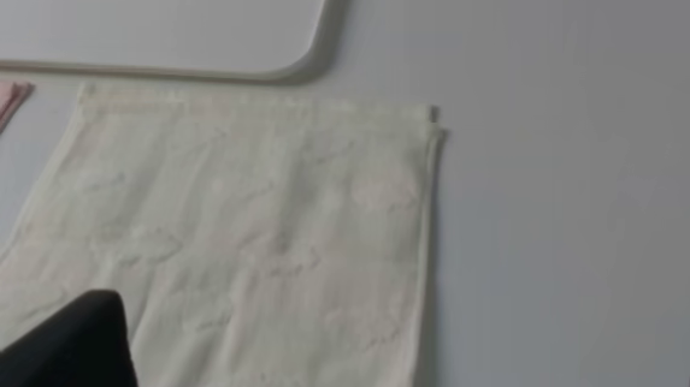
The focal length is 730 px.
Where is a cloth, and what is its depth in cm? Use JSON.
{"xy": [255, 224], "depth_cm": 43.8}
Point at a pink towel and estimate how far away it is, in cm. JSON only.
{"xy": [15, 93], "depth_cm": 52.8}
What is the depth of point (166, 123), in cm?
50.1
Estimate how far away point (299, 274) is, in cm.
41.4
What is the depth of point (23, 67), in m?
0.549
